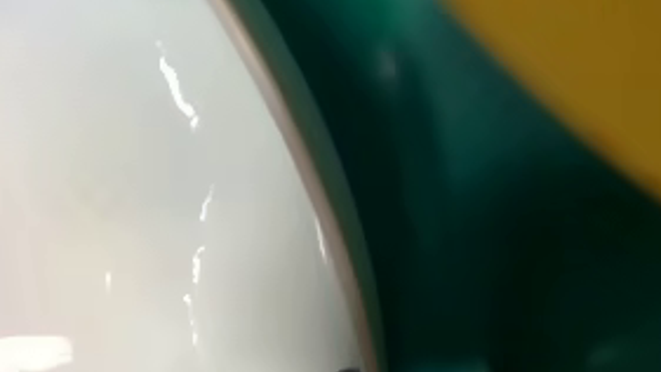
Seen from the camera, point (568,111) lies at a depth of 0.081 metres.
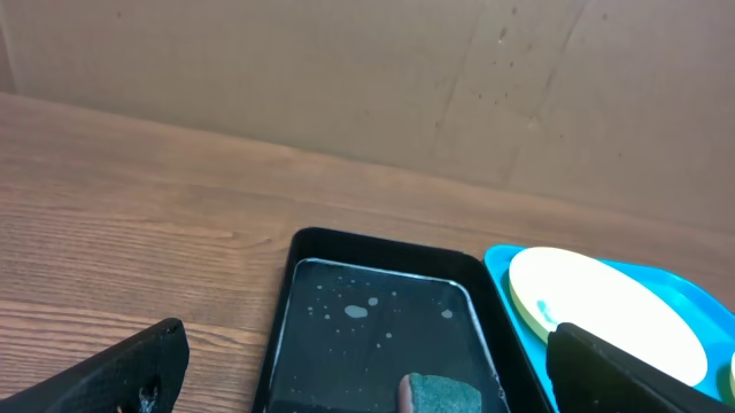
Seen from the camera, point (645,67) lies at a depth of 0.570 metres.
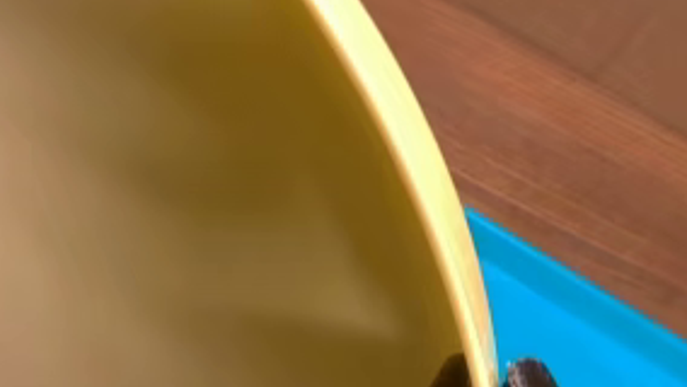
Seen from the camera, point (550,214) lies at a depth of 0.475 metres.
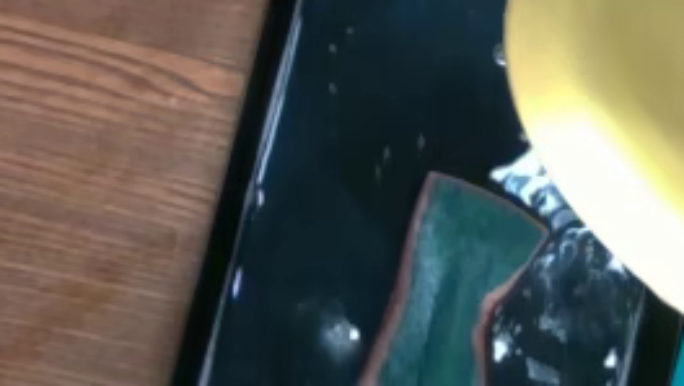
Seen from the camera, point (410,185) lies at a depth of 0.357 metres.
